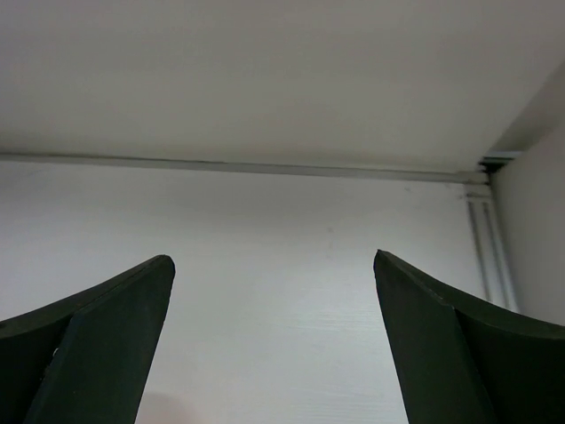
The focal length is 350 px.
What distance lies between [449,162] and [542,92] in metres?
0.190

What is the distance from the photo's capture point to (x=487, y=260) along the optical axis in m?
0.625

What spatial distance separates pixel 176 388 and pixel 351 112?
0.529 m

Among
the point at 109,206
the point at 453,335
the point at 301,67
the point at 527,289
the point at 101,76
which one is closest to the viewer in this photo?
the point at 453,335

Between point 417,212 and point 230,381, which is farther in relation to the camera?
point 417,212

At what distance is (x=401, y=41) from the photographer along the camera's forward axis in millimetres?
475

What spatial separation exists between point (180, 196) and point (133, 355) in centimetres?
61.9

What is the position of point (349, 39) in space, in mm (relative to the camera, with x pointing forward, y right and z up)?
(478, 92, 236)

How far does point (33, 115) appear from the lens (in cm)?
65.1

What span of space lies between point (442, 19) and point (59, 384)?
53.1cm

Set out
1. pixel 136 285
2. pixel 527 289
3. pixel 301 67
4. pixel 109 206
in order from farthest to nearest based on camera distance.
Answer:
pixel 109 206 → pixel 527 289 → pixel 301 67 → pixel 136 285

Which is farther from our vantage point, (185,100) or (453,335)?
(185,100)

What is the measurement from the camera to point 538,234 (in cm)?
59.6

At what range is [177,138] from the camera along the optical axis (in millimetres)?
683

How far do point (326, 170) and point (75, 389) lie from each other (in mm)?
668

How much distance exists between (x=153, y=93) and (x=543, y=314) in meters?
0.740

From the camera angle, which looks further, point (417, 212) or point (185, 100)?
point (417, 212)

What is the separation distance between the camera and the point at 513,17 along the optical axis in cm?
43.7

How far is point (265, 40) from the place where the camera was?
0.488 meters

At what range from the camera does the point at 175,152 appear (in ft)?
2.376

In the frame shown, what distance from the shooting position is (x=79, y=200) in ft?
2.325

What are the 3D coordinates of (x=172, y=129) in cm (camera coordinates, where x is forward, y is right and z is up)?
(66.0, -20.6, 15.5)

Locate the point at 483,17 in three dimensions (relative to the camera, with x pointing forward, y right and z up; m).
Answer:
(0.439, 0.255, 0.246)
